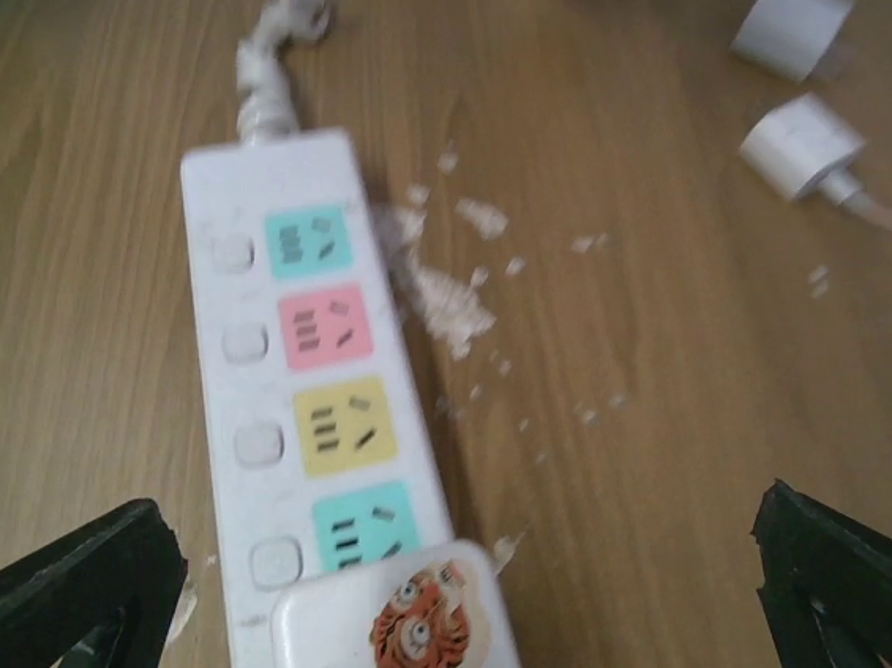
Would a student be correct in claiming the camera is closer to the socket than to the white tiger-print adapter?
No.
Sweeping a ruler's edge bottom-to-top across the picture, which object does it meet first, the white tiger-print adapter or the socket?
The white tiger-print adapter.
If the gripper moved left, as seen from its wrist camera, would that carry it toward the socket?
Yes.
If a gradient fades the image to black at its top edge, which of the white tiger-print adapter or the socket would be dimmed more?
The socket.
